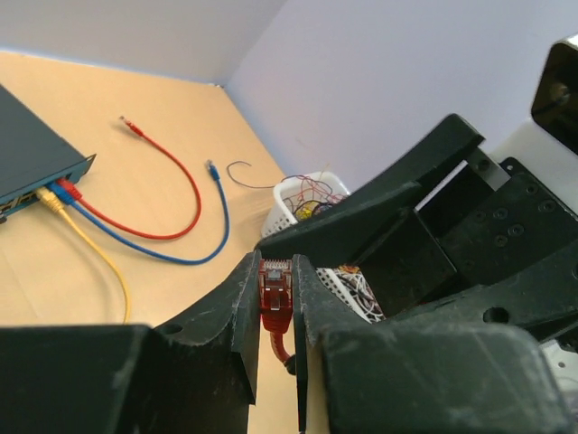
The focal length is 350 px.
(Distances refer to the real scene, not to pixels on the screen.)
The Euclidean distance from the spot at pixel (302, 318) to the spot at pixel (105, 359) measures 5.4 centimeters.
The camera sees the spot at pixel (386, 131) at a depth of 74.5 centimeters.
Relative to the camera, the spot at pixel (302, 318) sits at a depth of 8.1 centimeters.
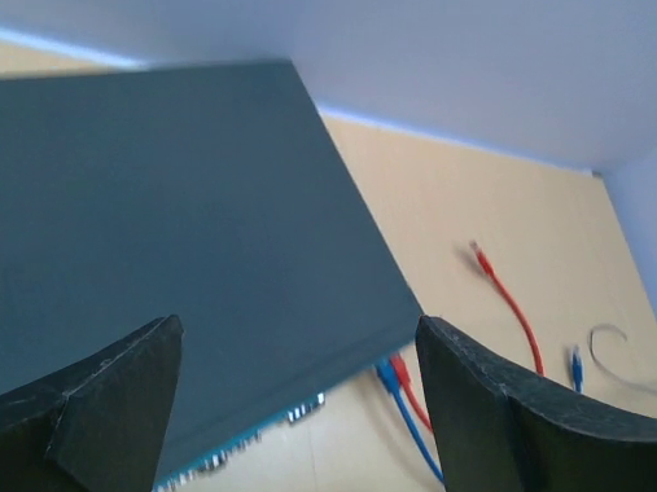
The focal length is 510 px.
The Euclidean distance from the spot at pixel (521, 218) to the spot at pixel (117, 443) measures 63.7 centimeters.
The camera sees the spot at pixel (521, 218) at a depth of 66.1 centimeters.
Relative to the camera, the spot at pixel (507, 36) sits at a depth of 50.5 centimeters.
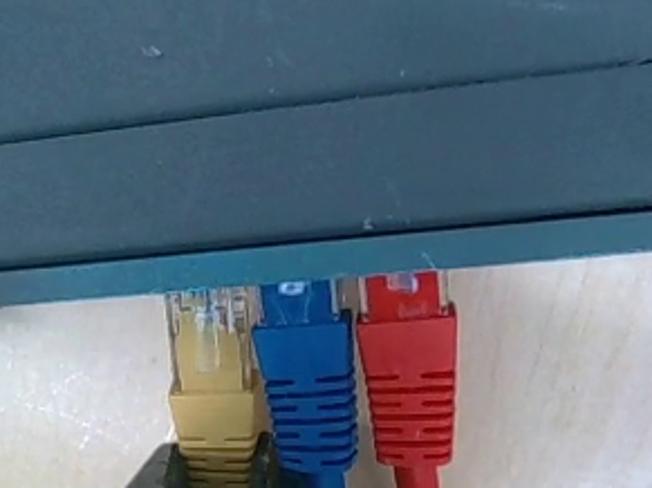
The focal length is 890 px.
The Euclidean distance from the spot at pixel (23, 57) to the spot at pixel (278, 108) measures 3.3 centimeters.
The camera sees the spot at pixel (252, 323) at a depth of 12.9 centimeters.
Relative to the camera, the spot at pixel (61, 377) sits at a depth of 16.0 centimeters.
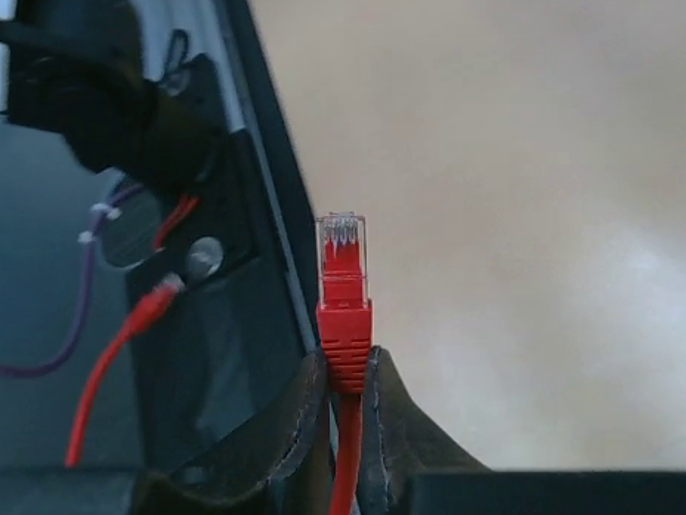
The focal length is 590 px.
The Euclidean distance from the spot at pixel (102, 477) to the spot at pixel (160, 179) measures 37.1 centimeters.
The camera sees the spot at pixel (476, 423) at a depth of 26.6 centimeters.
Relative to the camera, the spot at pixel (402, 110) sits at a depth of 35.7 centimeters.
